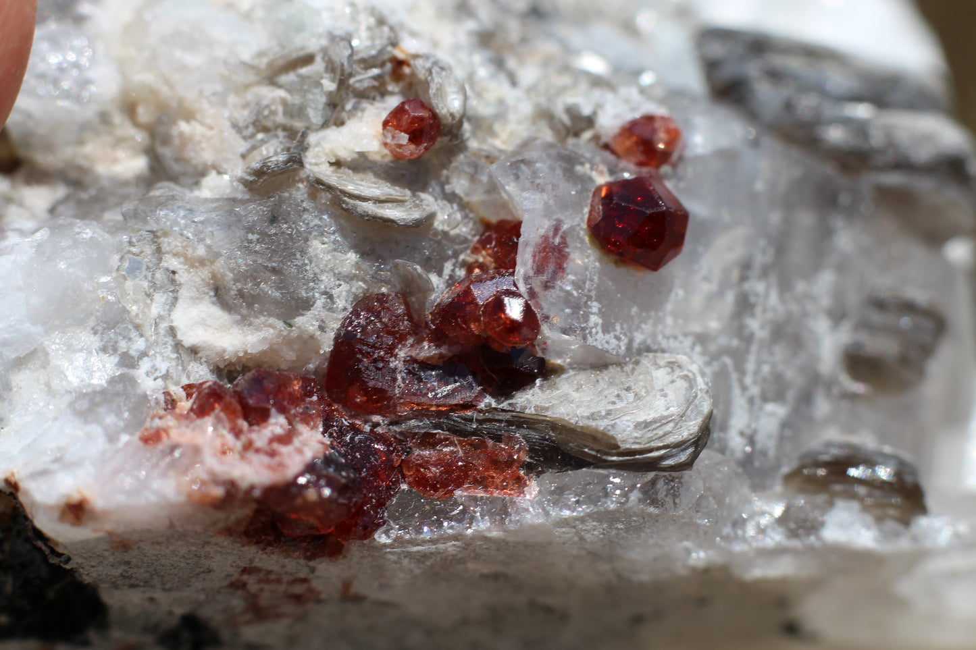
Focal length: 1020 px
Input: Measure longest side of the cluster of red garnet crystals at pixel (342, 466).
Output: About 1.7 cm.
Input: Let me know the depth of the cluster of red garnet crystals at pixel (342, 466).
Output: About 4.5 cm.
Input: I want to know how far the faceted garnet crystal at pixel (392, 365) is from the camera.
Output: About 4.7 cm.
